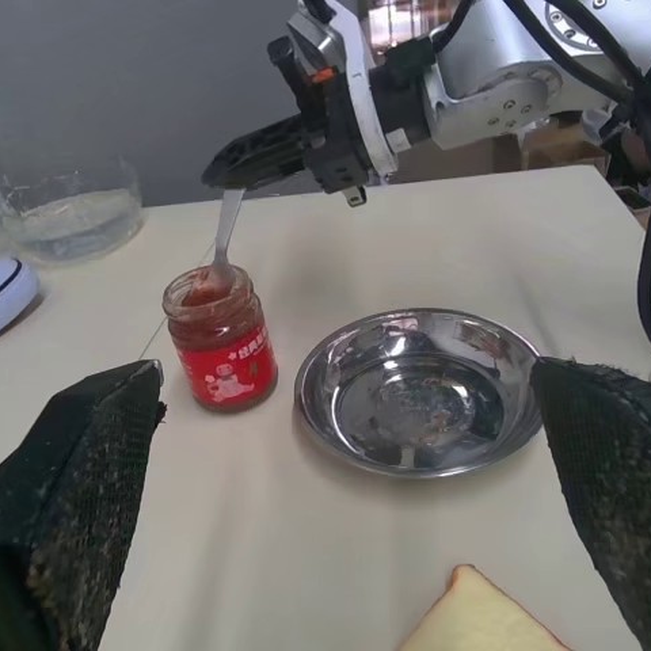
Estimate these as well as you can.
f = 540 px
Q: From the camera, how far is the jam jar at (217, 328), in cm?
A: 30 cm.
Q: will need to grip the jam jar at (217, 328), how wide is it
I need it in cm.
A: 5 cm.
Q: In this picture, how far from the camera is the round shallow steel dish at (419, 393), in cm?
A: 32 cm.
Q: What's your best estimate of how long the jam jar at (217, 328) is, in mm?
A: 89 mm.
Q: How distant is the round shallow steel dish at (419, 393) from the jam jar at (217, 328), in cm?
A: 12 cm.
